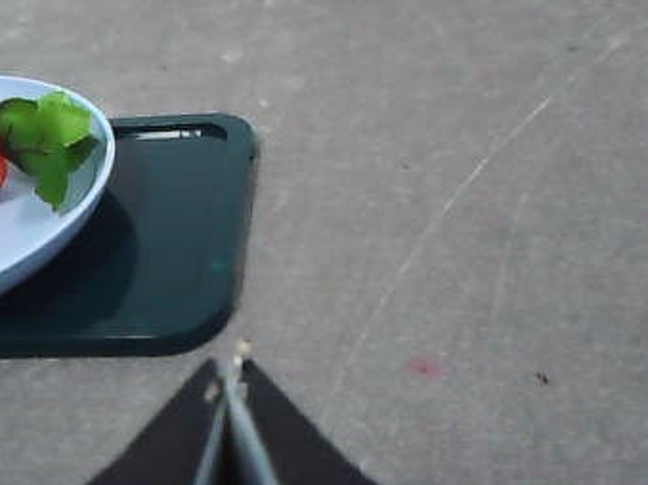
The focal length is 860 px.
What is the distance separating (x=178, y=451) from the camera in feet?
0.317

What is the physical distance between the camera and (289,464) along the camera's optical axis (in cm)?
9.5

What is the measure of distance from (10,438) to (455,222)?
0.193 meters

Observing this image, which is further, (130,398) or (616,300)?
(616,300)

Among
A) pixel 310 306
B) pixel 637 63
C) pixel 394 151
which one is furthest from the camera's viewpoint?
pixel 637 63

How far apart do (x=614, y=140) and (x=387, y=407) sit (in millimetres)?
198

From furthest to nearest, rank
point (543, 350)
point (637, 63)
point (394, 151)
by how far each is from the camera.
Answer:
point (637, 63) → point (394, 151) → point (543, 350)

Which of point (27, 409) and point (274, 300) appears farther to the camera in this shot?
point (274, 300)

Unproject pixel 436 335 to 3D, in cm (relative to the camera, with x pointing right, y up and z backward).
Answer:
(3.9, -3.2, -30.9)

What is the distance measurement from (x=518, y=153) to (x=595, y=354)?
13.0cm

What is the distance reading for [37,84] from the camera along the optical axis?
40.8cm

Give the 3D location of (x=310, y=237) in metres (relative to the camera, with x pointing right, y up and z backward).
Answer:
(-0.006, 0.002, -0.356)

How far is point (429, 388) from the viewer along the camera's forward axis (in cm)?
28.8

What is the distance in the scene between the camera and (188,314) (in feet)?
1.010

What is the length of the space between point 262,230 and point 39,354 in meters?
0.108

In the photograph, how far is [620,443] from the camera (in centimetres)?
27.0

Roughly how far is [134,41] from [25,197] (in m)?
0.195

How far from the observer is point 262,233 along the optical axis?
1.180 ft

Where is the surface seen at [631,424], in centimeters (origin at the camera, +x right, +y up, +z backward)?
(9.2, -5.5, -27.6)

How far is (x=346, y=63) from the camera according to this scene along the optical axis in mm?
492

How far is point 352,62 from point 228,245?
0.190m

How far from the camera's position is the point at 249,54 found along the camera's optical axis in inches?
20.00

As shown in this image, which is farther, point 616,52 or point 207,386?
point 616,52
